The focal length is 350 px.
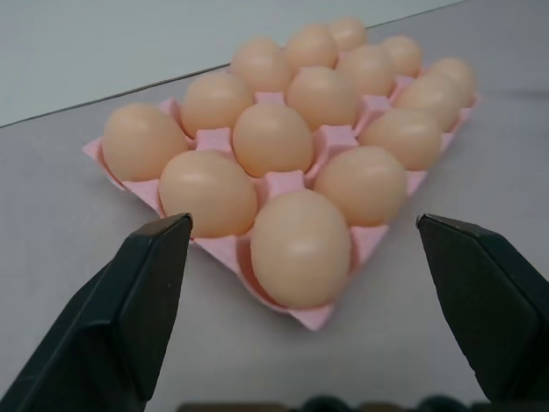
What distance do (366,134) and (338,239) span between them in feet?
0.270

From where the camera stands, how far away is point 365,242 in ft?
0.479

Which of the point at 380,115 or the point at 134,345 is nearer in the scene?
the point at 134,345

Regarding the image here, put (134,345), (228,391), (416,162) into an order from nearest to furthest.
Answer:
(134,345) → (228,391) → (416,162)

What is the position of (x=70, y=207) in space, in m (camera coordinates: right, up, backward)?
(-0.104, -0.001, -0.174)

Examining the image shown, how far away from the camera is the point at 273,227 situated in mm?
126

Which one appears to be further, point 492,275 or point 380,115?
point 380,115

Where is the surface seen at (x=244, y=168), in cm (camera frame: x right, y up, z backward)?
(-1.4, 1.8, -16.4)

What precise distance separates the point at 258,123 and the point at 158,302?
0.104 metres

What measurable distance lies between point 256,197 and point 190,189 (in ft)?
0.105

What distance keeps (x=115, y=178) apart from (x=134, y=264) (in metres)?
0.109

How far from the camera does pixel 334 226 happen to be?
127 millimetres

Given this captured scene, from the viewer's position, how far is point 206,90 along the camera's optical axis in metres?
0.175

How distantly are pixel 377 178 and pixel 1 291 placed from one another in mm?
166

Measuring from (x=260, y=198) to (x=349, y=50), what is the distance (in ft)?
0.477

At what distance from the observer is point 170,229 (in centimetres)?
8.4

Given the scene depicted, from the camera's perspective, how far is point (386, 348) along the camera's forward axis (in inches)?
5.40

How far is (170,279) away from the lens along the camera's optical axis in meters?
0.083

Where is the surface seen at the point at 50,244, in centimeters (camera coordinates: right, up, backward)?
(-10.4, -1.8, -15.9)

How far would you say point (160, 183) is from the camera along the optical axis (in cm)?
14.3

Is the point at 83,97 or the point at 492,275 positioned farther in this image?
the point at 83,97

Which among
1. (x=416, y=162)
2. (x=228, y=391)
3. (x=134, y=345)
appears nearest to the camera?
(x=134, y=345)

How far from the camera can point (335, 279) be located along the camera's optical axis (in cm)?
12.2
